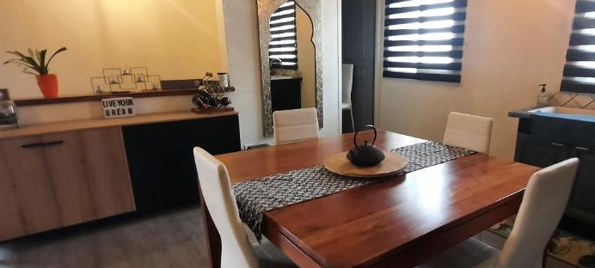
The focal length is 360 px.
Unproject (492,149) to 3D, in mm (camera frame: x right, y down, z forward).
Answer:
(1925, 146, 3315)

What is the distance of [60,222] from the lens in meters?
2.75

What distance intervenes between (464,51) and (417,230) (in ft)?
9.46

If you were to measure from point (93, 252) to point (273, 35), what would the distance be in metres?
2.31

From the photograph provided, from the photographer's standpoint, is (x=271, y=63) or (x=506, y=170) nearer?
(x=506, y=170)

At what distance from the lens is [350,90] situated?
4.71 meters

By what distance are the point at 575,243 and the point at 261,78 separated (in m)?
2.92

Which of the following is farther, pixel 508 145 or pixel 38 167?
pixel 508 145

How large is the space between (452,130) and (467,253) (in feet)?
3.15

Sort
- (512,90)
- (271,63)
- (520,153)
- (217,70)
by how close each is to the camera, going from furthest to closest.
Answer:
(217,70), (271,63), (512,90), (520,153)

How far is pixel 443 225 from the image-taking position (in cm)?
111

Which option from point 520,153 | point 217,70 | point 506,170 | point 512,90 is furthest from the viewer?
point 217,70

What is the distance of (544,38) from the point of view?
276 cm

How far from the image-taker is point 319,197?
54.7 inches

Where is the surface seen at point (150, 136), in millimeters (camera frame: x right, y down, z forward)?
(-1085, 23, 2917)

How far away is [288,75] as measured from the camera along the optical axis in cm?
392

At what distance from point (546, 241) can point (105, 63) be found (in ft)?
13.9

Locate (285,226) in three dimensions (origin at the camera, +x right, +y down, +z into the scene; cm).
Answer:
(-3, 30, 119)

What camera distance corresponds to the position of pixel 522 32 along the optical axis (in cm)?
292

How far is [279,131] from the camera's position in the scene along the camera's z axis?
2.42 metres

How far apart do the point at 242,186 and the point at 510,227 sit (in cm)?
215

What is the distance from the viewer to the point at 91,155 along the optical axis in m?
2.75
